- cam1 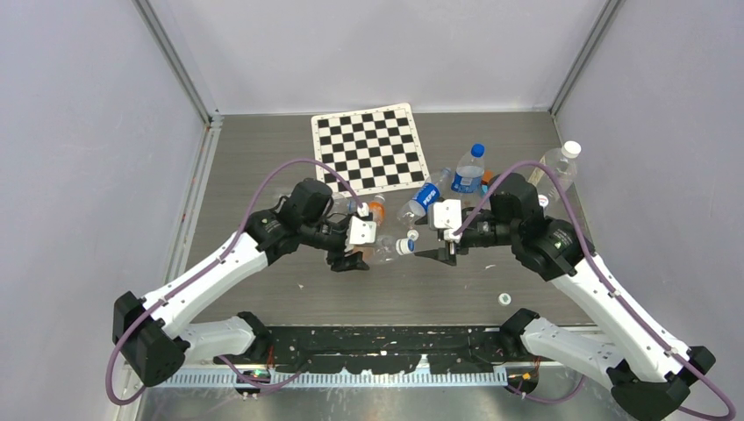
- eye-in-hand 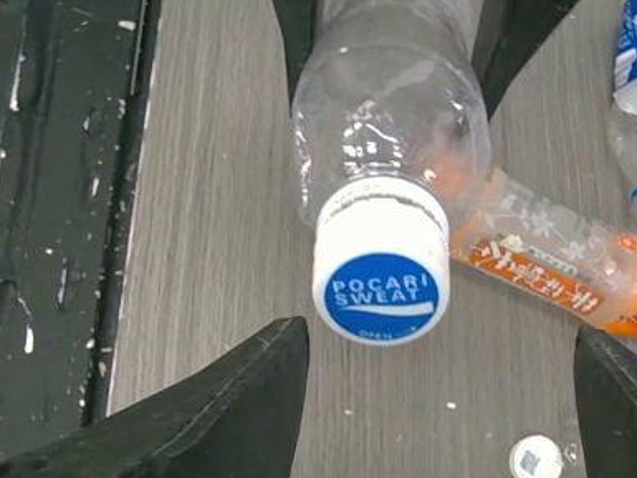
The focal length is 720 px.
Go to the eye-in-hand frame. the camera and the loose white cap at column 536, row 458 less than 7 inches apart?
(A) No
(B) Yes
A
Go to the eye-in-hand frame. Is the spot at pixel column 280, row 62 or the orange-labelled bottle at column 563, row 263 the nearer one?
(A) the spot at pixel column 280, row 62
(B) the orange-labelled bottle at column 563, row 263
B
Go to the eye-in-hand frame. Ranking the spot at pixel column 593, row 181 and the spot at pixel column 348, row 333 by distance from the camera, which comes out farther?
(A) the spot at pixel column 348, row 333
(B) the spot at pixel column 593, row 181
B
